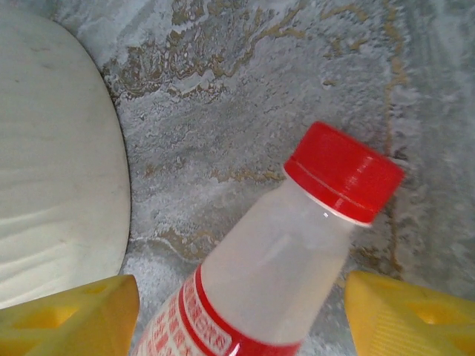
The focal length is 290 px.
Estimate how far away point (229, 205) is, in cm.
13.2
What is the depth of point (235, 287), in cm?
8.4
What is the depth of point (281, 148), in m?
0.11
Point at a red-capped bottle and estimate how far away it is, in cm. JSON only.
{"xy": [274, 266], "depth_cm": 8.1}
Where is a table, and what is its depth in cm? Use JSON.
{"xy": [245, 111], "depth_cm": 12.0}
